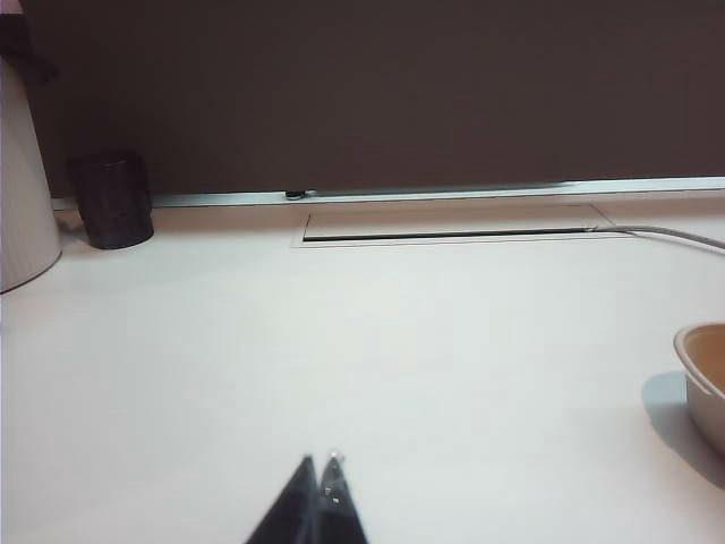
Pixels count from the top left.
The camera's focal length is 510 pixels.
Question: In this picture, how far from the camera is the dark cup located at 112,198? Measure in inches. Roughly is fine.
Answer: It's roughly 23 in from the lens.

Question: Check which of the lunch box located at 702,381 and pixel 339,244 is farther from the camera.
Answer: pixel 339,244

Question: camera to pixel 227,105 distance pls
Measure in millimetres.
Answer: It's roughly 649 mm from the lens.

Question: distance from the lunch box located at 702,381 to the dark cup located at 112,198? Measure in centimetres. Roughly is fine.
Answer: roughly 58 cm

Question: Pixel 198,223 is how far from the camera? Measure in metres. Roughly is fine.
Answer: Maybe 0.66 m.

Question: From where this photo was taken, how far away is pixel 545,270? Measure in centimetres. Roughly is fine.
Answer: Approximately 53 cm.

